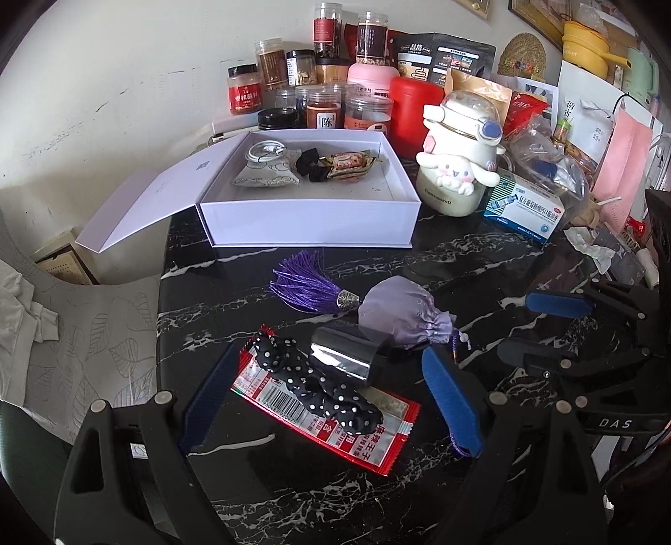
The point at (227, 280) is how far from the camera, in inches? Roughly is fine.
10in
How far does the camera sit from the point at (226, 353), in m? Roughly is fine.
0.10m
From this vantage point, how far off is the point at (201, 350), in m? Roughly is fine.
0.19m
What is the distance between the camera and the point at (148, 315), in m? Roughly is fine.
0.52m
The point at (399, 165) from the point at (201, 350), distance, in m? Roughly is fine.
0.30m
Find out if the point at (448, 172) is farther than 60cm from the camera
no
